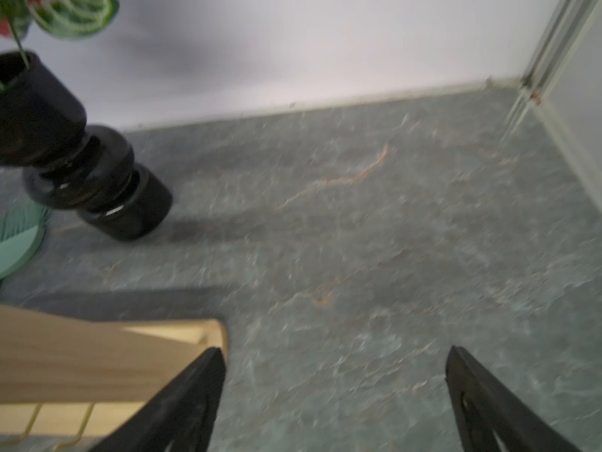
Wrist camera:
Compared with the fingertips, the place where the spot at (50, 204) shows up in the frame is higher.
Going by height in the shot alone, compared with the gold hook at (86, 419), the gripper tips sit higher.
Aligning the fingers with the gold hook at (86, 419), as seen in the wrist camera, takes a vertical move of 155mm down.
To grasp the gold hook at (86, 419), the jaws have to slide left.
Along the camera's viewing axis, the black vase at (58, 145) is 231mm out.
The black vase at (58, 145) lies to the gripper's left.
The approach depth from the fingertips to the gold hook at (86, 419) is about 59mm.
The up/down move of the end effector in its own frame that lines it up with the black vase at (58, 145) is 41mm up.
